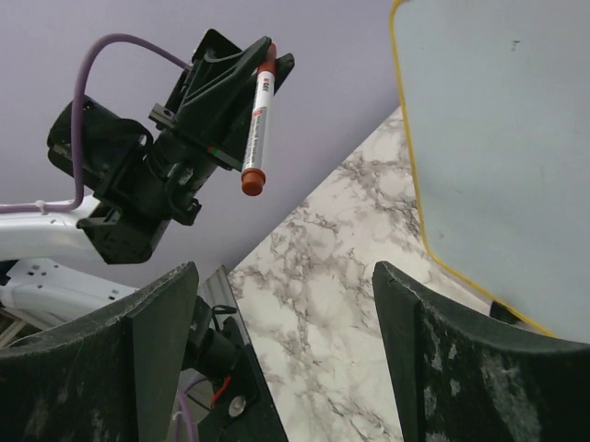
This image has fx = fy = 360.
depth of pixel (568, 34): 19 cm
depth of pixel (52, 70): 60 cm
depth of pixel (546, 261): 27 cm
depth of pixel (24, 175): 64 cm
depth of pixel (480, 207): 31 cm
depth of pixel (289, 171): 80 cm
